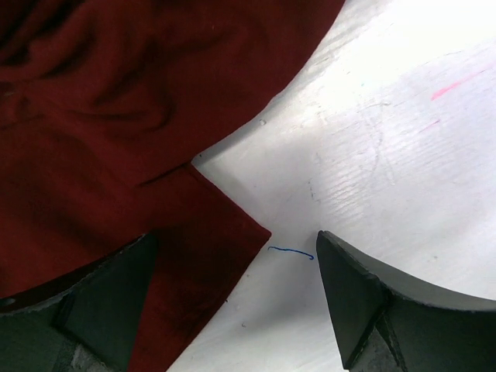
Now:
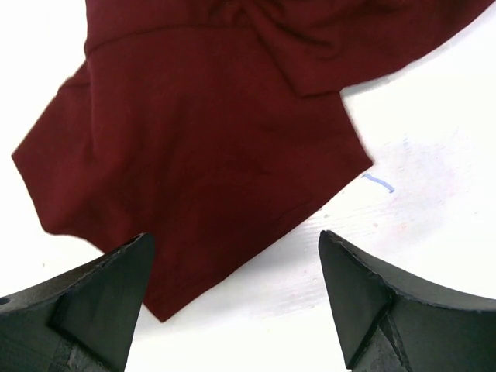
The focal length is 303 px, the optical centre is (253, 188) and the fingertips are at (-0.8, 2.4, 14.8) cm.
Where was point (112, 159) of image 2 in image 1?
out of view
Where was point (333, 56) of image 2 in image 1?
[158, 125]
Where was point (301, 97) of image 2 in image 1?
[136, 186]
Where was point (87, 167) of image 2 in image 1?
out of view
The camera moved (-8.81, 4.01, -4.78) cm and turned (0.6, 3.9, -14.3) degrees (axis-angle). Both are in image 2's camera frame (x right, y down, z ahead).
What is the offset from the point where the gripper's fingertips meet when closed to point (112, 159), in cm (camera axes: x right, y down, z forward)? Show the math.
Match in image 1: out of view, so can't triangulate
Depth by eye ≈ 16.4 cm
Right of the camera = (x − centre x) × depth / focal length = (112 − 253) × 16.4 / 303 = -7.6 cm
Down from the camera = (y − centre y) × depth / focal length = (159 − 188) × 16.4 / 303 = -1.6 cm
Offset = (right, down, depth) − fingertips = (-7.6, -1.6, 16.4) − (-0.8, 2.4, 14.8) = (-6.8, -4.0, 1.6) cm
Between the fingers? no
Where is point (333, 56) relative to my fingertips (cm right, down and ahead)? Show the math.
Match in image 1: (158, 125)
Lens distortion: small
With the camera's turn undone = (158, 125) rotated by (-0.6, -3.9, 14.3) degrees = (154, 102)
Shift in x = 154 − 333 = -179 px
Pixels from centre = 154 − 253 = -99 px
Depth = (focal length × move right − pixels from centre × move ahead) / shift = (303 × (-8.81) − (-99) × (-4.78)) / (-179) = (-2669.43 − 473.22) / (-179) = -3142.65 / (-179) = 17.6 cm
Right of the camera = (x − centre x) × depth / focal length = (333 − 253) × 17.6 / 303 = 4.6 cm
Down from the camera = (y − centre y) × depth / focal length = (56 − 188) × 17.6 / 303 = -7.7 cm
Offset = (right, down, depth) − fingertips = (4.6, -7.7, 17.6) − (-0.8, 2.4, 14.8) = (5.4, -10.1, 2.8) cm
Between the fingers? no
